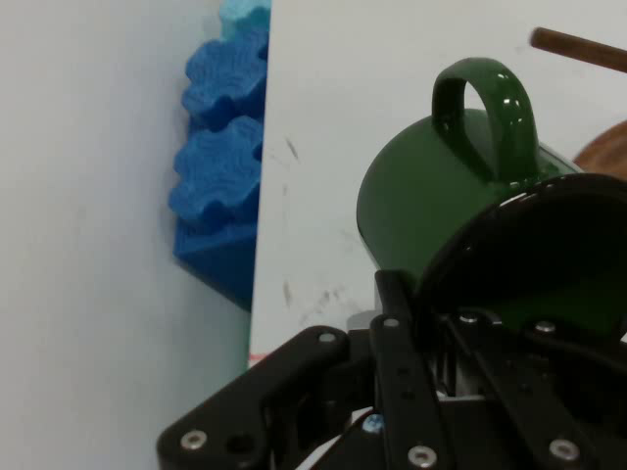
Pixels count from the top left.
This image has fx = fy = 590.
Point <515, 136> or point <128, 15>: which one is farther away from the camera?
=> Of point <515, 136> and point <128, 15>, the one farther from the camera is point <128, 15>.
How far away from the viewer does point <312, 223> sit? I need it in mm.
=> Seen from the camera, point <312, 223> lies at a depth of 510mm.
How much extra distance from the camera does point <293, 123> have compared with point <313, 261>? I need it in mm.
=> Relative to point <313, 261>, point <293, 123> is further back by 88mm.
